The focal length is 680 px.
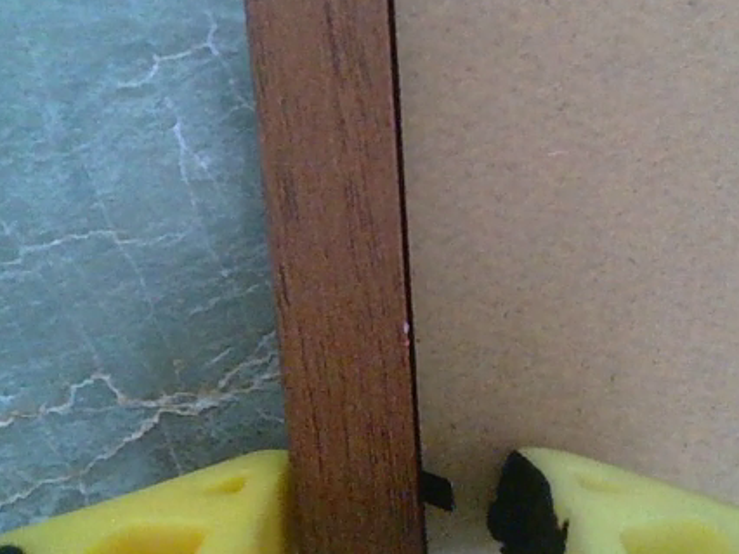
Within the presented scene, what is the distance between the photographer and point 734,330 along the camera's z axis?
0.09 metres

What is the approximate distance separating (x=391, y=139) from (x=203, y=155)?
0.03 m

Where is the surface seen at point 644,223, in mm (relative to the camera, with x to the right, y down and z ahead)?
(36, -7, 88)

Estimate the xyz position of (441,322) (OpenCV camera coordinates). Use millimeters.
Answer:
(10, 6, 91)

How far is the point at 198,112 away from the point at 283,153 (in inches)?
0.82

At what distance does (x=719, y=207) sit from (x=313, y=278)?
0.180 ft

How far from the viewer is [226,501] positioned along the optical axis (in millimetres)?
78

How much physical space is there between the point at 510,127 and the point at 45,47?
0.06 meters

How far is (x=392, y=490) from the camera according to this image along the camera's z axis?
3.26 inches

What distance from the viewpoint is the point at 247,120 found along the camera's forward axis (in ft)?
0.28

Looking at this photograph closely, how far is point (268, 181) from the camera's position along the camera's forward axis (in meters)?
0.07

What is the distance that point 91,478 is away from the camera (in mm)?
97

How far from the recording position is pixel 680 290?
0.299 ft

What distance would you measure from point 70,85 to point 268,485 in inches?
2.13

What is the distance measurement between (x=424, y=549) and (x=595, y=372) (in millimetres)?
33

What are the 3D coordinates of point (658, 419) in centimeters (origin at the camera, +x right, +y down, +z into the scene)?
(4.1, 2.0, 9.6)

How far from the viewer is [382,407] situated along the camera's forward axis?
0.08 m

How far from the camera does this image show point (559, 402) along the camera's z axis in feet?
0.31
